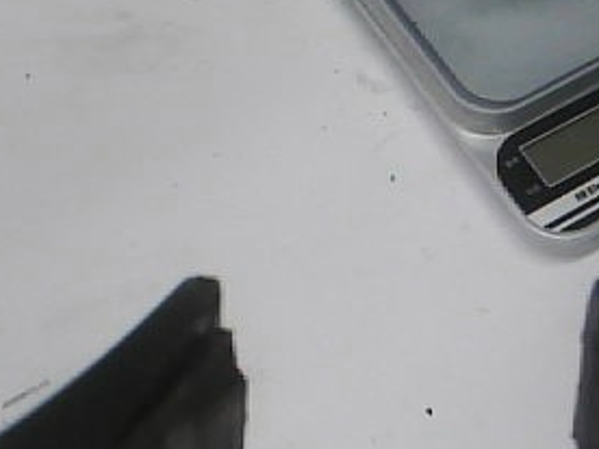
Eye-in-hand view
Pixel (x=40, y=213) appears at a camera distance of 43.4 centimetres.
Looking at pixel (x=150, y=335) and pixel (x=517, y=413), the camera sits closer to pixel (x=150, y=335).
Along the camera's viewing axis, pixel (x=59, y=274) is 42.1 centimetres out.
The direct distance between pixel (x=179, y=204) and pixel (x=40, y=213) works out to 5.3 centimetres.
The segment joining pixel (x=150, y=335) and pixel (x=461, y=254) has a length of 31.4 centimetres.
